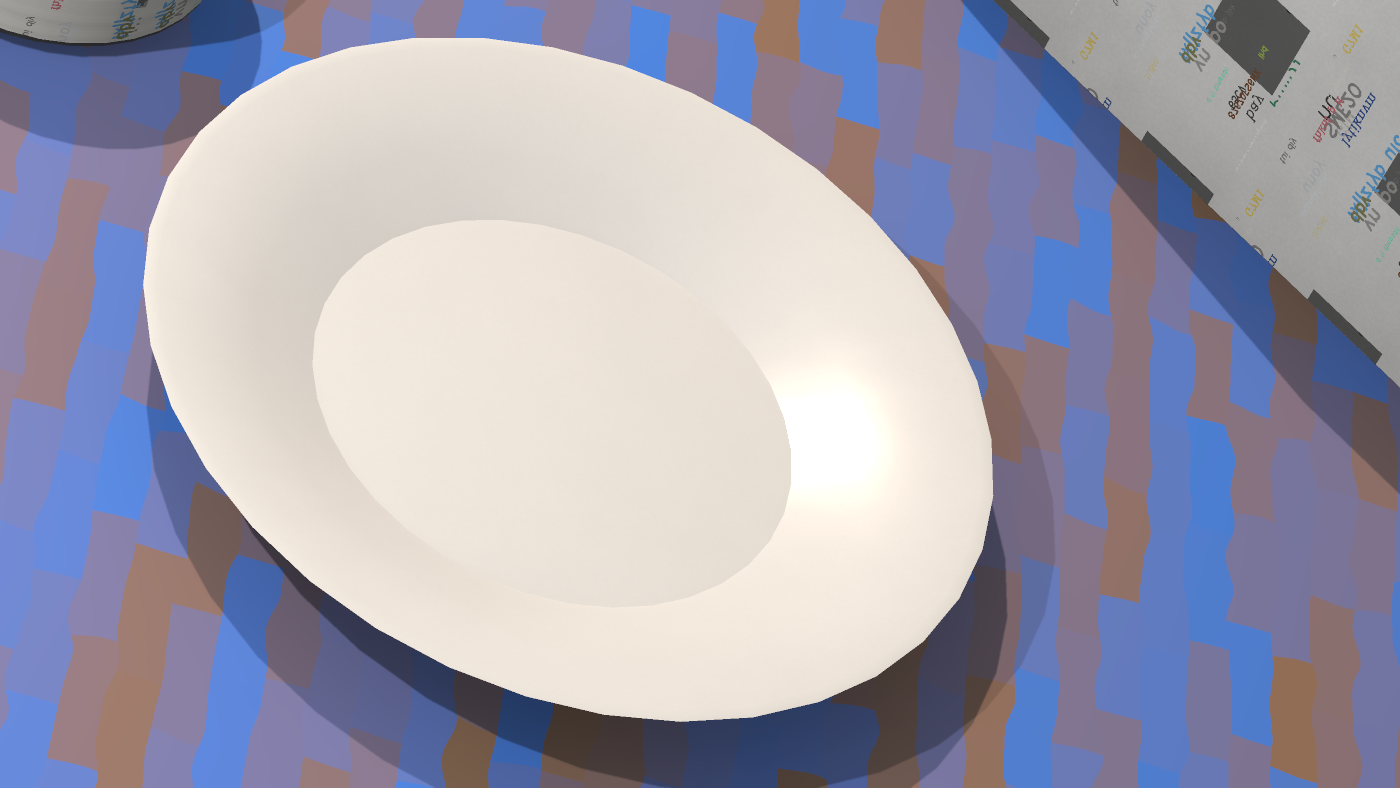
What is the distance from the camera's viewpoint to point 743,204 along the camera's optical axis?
1315 millimetres

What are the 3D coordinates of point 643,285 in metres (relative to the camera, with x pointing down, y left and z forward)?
(-0.024, 0.013, 1.300)

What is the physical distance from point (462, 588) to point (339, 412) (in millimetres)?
53

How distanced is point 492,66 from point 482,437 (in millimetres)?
101

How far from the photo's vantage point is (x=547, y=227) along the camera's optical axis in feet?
4.27

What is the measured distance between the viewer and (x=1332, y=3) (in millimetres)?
1340

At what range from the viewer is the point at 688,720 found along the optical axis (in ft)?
3.93

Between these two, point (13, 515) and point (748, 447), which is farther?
point (748, 447)

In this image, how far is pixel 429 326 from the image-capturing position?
1.27m

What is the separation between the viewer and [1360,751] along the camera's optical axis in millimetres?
1287

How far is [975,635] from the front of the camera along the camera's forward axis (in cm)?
127.0

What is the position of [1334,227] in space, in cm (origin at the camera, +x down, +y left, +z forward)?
(-3.9, -14.9, 136.5)

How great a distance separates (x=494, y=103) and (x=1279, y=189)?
194 mm

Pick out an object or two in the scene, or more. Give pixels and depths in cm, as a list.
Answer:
- plate [568, 379]: 127.3 cm

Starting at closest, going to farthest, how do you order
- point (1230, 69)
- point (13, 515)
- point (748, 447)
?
point (13, 515) → point (748, 447) → point (1230, 69)

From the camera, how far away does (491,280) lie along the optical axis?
128.5cm

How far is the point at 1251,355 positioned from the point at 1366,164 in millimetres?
52

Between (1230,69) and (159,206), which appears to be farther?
(1230,69)
